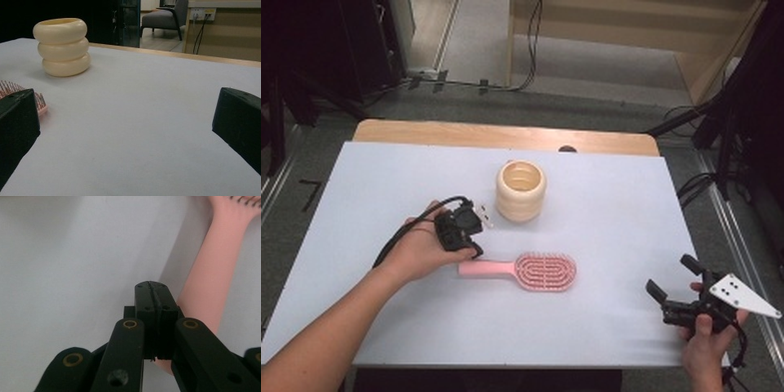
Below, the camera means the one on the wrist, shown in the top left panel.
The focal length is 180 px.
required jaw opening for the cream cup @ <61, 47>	10cm
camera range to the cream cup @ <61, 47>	33cm
